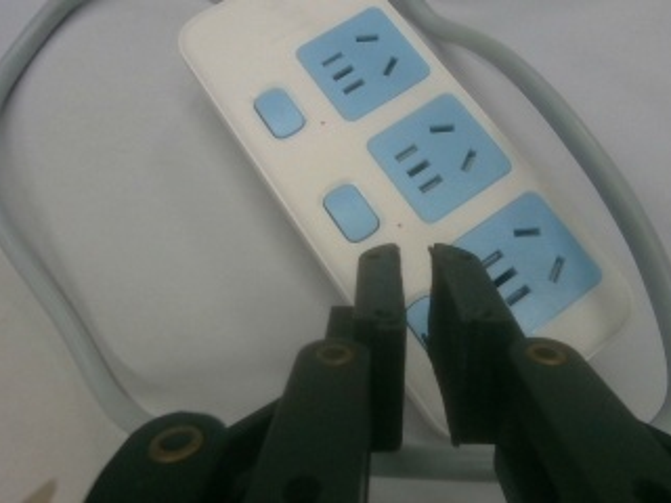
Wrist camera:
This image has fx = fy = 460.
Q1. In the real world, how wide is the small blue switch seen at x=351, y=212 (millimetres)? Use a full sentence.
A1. The breadth of the small blue switch seen at x=351, y=212 is about 11 mm.

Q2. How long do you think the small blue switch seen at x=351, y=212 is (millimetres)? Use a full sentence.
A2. The true length of the small blue switch seen at x=351, y=212, not its pixel size, is 18 mm.

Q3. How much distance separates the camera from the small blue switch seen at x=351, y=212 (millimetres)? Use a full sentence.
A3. In camera coordinates, the small blue switch seen at x=351, y=212 has a depth of 138 mm.

